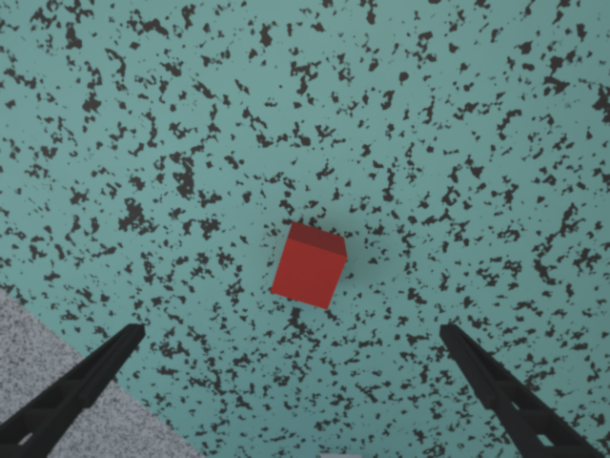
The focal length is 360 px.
alignment move for the spot at pixel column 189, row 205? Answer: left by 0.064 m; up by 0.015 m
The cube at column 310, row 265 vs the spot at pixel column 68, row 241, closer to tool tip? Answer: the cube at column 310, row 265
Along the tool's pointing axis, how far past the tip is the spot at pixel column 96, row 98? Answer: 0.107 m
